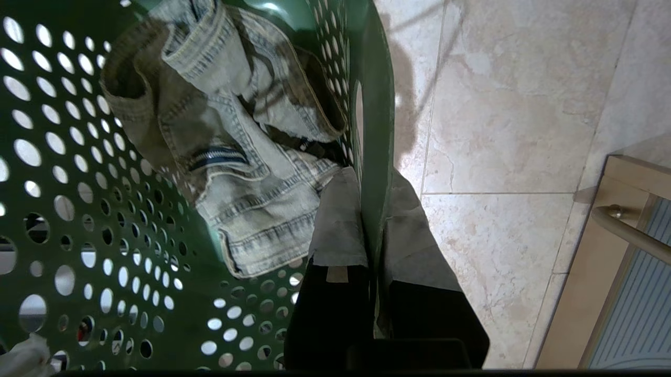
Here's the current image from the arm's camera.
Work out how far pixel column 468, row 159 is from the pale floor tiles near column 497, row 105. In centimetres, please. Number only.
11.7
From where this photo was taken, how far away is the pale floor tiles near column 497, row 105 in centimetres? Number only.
63.8
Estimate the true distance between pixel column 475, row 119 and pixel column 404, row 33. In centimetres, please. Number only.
21.7
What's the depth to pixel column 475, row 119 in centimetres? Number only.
64.5
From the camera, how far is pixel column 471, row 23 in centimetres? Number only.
58.0
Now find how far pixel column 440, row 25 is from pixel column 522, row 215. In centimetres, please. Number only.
44.6
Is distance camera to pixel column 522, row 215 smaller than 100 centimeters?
yes
